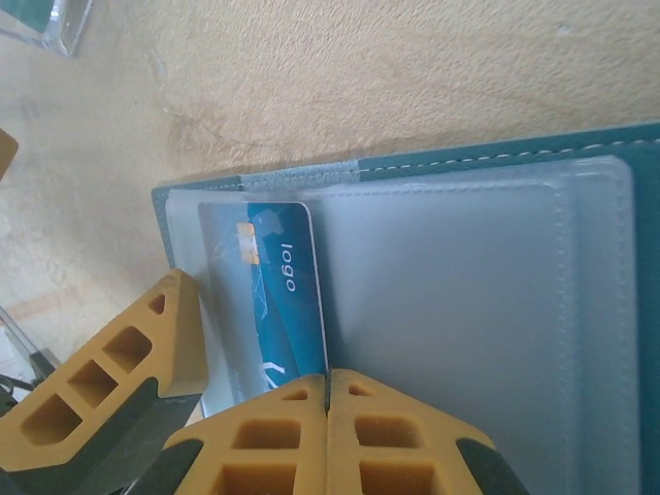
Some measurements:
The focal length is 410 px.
- the blue credit card at pixel [290, 299] to point [510, 363] depth separation: 0.026 meters
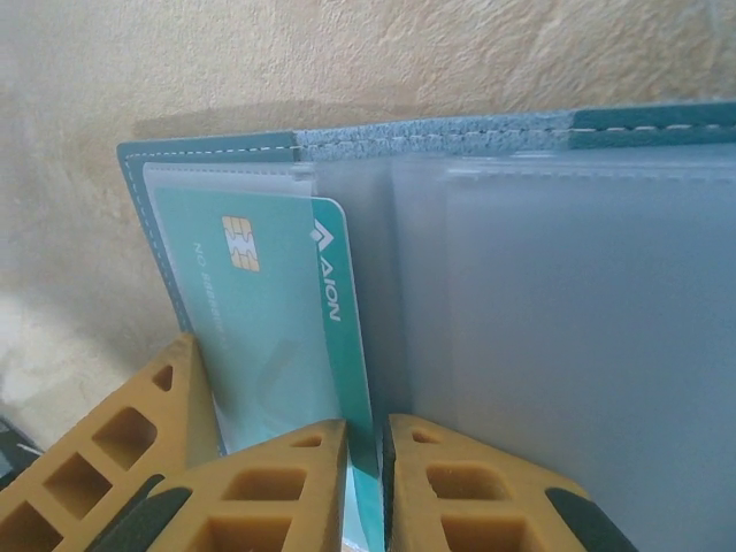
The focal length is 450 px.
- the teal credit card at pixel [270, 312] to point [323, 469] depth separation: 0.025 meters
